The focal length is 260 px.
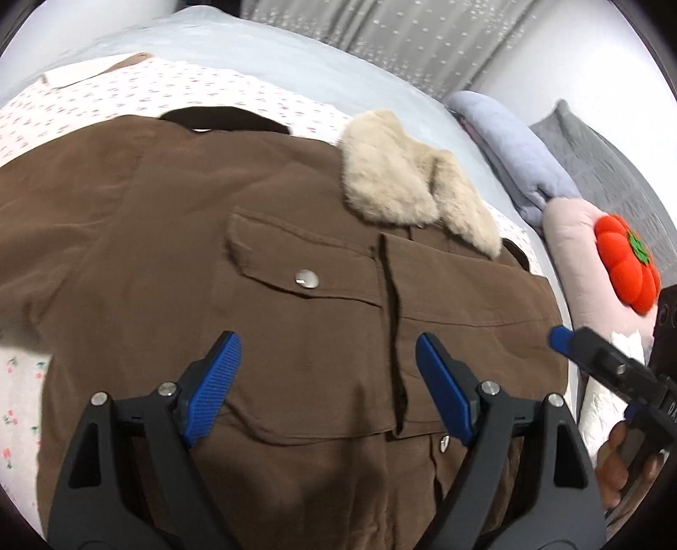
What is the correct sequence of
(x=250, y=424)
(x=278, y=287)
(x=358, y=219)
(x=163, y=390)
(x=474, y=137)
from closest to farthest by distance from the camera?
1. (x=163, y=390)
2. (x=250, y=424)
3. (x=278, y=287)
4. (x=358, y=219)
5. (x=474, y=137)

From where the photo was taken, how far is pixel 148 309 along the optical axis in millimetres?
122

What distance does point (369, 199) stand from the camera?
0.800 feet

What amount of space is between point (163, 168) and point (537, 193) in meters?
0.934

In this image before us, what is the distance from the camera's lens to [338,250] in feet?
0.691

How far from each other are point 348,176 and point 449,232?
0.150 metres

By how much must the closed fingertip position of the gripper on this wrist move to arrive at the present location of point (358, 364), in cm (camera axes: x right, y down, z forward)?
(2.0, 2.3, 3.5)

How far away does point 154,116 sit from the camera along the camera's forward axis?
21.0cm

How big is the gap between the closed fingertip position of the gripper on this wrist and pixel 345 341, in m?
0.043

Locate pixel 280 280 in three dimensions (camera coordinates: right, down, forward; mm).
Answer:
(-32, 3, 173)

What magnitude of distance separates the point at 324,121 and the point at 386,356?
1.212 feet

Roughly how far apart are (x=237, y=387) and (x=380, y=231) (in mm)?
188

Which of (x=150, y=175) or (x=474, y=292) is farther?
(x=474, y=292)

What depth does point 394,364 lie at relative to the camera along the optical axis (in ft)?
0.579

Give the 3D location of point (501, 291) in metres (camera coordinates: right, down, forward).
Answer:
(0.220, 0.020, 0.279)

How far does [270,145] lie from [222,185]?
86 mm

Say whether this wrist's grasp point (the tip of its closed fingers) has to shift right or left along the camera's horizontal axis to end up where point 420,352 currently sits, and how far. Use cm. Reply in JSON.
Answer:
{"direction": "right", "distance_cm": 4.1}

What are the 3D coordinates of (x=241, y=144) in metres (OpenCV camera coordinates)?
(-0.086, -0.131, 0.224)

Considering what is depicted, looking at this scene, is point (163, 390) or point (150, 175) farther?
point (150, 175)

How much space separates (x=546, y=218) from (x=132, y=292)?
94.9cm

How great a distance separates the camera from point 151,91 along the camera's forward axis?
23.8 cm

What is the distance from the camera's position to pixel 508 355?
9.42 inches

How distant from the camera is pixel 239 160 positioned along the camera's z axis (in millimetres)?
213

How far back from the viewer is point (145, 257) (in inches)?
5.28

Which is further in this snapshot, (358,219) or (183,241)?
(358,219)

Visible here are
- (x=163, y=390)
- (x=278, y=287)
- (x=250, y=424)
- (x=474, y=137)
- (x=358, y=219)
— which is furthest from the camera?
(x=474, y=137)

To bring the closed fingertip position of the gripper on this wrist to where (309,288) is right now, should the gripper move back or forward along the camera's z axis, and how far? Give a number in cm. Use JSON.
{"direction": "forward", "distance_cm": 5.0}
